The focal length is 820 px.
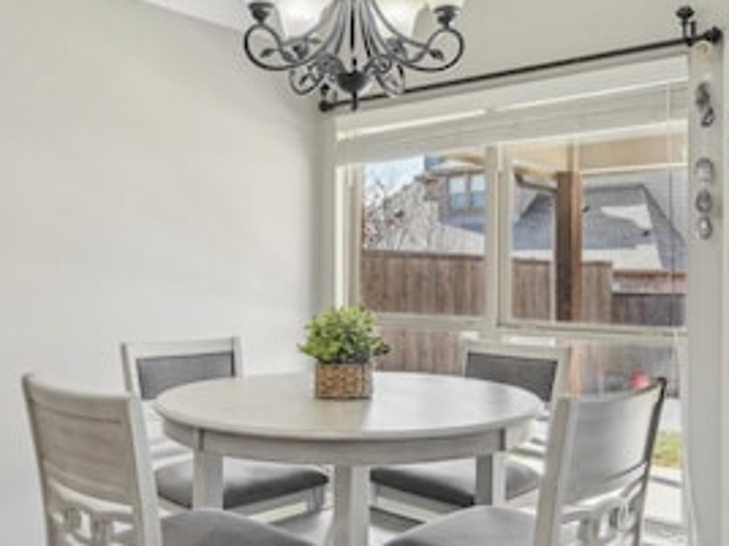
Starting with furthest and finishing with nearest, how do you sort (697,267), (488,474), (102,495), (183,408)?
(697,267) > (488,474) > (183,408) > (102,495)

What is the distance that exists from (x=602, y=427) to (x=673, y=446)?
1.44m

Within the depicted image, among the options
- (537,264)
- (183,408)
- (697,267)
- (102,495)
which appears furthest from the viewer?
(537,264)

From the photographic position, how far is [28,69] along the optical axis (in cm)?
296

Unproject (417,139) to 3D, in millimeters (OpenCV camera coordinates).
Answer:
(239, -585, 3626)

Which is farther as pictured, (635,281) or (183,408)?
(635,281)

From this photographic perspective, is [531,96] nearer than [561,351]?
No

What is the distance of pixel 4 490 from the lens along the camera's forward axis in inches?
115

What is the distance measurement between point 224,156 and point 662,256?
1.86 meters

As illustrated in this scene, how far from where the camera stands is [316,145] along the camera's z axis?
401 cm

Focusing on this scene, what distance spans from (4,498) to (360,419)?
5.72 feet

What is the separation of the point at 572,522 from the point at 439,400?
557mm

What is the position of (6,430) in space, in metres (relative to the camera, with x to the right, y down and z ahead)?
(-1.26, 0.56, 2.93)

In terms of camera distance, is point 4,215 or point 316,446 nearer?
point 316,446

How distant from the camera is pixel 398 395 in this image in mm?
2224

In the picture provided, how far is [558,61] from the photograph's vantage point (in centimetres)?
313

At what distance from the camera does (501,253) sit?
11.2 ft

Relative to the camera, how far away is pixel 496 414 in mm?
1895

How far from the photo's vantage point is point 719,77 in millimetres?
2736

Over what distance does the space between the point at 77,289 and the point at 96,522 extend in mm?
1639

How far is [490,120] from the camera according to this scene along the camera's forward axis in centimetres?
338

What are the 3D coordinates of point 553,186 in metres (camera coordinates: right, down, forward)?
(0.76, -0.34, 3.26)

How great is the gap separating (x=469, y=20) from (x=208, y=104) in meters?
1.15
